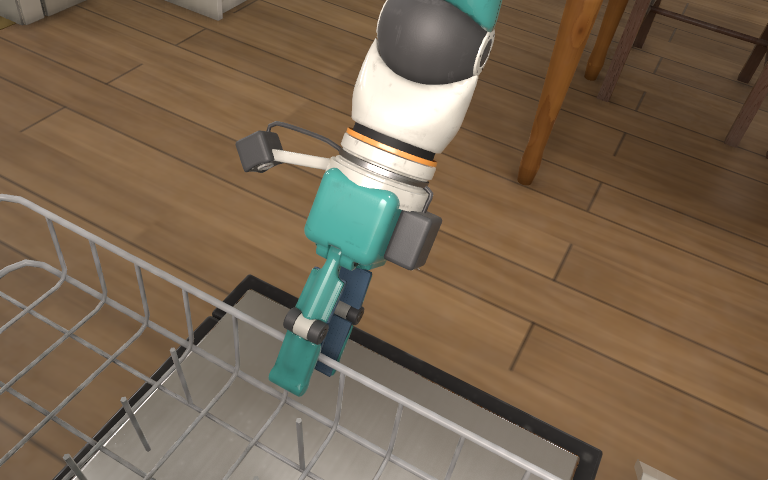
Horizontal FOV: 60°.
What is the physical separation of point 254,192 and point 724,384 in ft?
3.296

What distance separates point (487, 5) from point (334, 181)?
0.445 ft

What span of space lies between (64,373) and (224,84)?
91.7cm

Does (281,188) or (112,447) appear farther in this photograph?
(281,188)

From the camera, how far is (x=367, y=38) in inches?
79.33

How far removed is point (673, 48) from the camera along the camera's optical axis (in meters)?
2.203

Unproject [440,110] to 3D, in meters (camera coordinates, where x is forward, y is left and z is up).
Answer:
(0.400, -0.034, 0.078)

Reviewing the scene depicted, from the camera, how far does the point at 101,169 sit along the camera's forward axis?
1451mm

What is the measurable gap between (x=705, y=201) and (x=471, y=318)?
747mm

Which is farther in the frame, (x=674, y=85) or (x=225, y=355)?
(x=674, y=85)

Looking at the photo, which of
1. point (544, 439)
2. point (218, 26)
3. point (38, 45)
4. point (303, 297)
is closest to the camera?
point (303, 297)

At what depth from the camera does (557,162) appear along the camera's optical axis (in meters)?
1.662

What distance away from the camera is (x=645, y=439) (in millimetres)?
1116

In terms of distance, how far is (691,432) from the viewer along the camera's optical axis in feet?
3.727

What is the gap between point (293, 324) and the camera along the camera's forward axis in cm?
42.2

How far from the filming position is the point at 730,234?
1534mm

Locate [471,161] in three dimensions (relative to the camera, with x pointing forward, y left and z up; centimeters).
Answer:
(162.4, -21.3, 19.1)

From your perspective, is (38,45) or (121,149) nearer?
(121,149)

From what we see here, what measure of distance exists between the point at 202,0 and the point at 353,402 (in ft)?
4.900

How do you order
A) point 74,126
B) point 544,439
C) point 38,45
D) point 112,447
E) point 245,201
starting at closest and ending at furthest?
point 112,447, point 544,439, point 245,201, point 74,126, point 38,45

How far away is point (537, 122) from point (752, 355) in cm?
63.3

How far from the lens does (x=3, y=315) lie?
115.0cm

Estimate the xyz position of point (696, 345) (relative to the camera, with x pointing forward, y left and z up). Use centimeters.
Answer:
(127.9, -60.0, -20.2)
